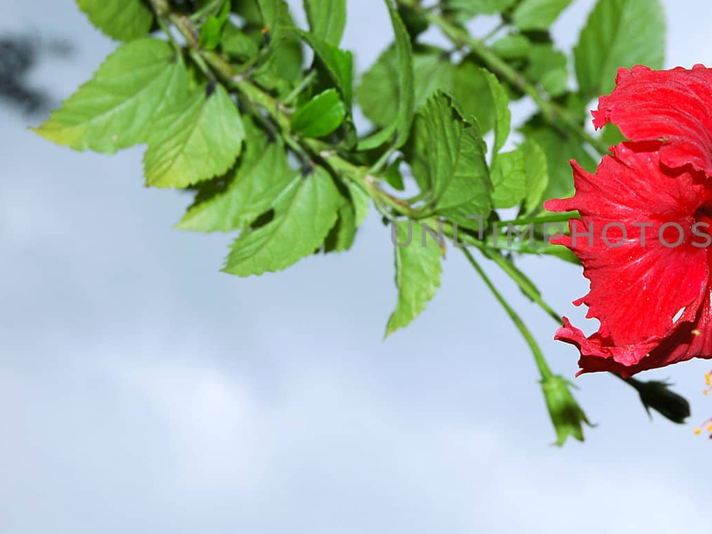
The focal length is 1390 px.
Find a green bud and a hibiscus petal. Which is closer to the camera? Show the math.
Green bud: at (563, 409), depth ≈ 48.1 cm
Hibiscus petal: at (637, 244), depth ≈ 41.9 cm
Compare the depths: 41.9 < 48.1
Answer: hibiscus petal
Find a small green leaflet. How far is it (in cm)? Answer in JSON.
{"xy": [120, 98], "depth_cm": 51.9}
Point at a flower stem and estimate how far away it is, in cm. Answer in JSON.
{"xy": [513, 319], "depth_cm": 49.4}
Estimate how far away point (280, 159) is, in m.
0.527
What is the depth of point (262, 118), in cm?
51.8
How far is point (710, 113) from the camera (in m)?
0.428
